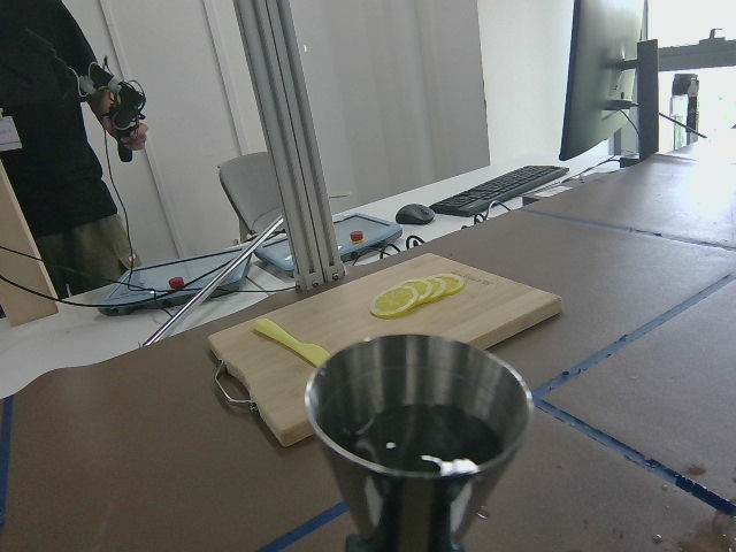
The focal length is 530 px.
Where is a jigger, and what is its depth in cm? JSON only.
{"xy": [420, 419], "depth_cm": 20.6}
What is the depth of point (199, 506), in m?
0.396
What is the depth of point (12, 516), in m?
0.418
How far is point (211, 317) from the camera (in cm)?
98.6
